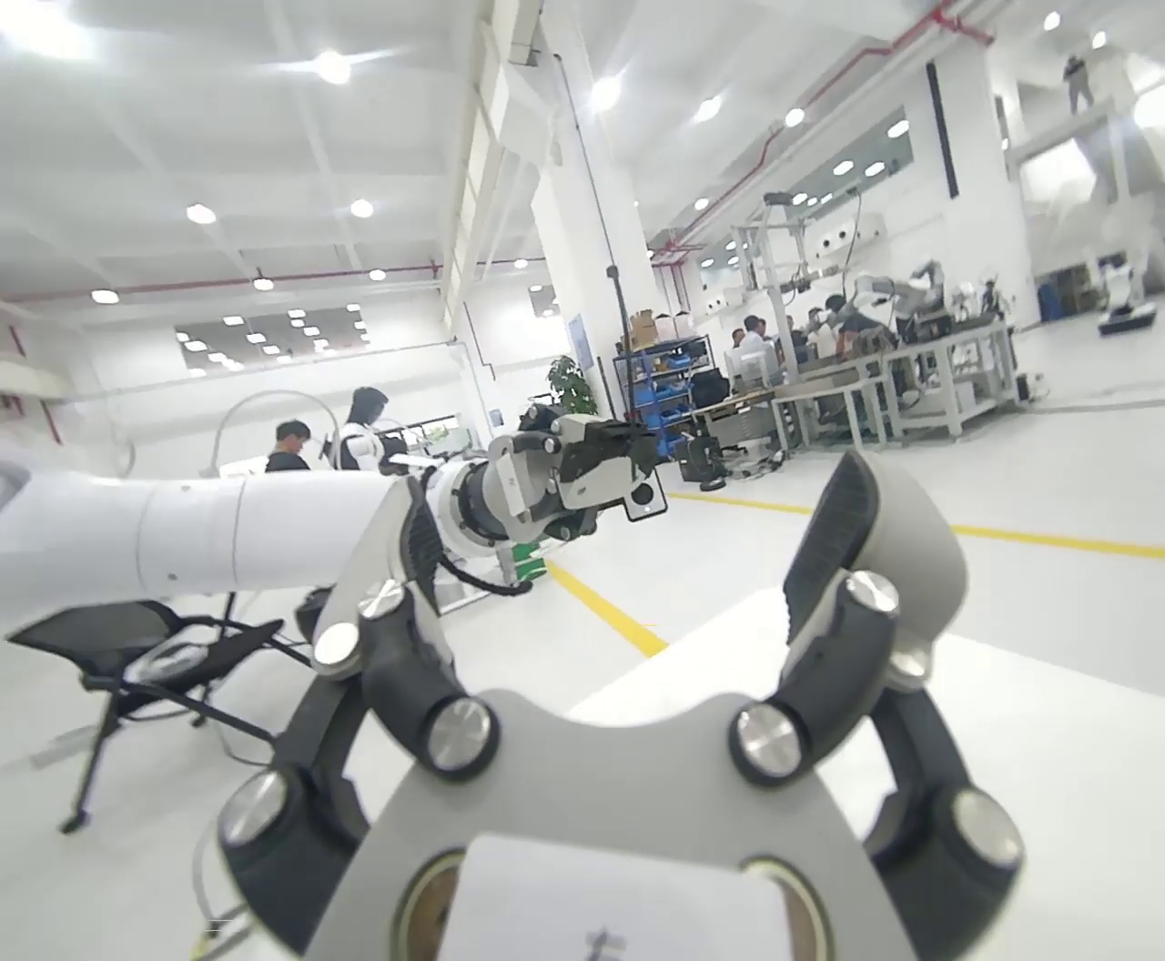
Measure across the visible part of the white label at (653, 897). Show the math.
Real span ≈ 3.5 cm
Opposite edges: (455, 897), (783, 897)
Span in the image = 783 - 455 = 328 px
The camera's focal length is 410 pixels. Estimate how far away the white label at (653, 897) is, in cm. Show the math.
Depth = focal length × real span / span in the image = 410 × 3.5 / 328 = 4.4 cm
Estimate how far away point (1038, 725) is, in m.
0.293
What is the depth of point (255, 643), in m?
1.895
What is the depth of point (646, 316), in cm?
452.4
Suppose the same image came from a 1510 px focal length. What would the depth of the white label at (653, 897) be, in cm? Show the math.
Depth = focal length × real span / span in the image = 1510 × 3.5 / 328 = 16.1 cm
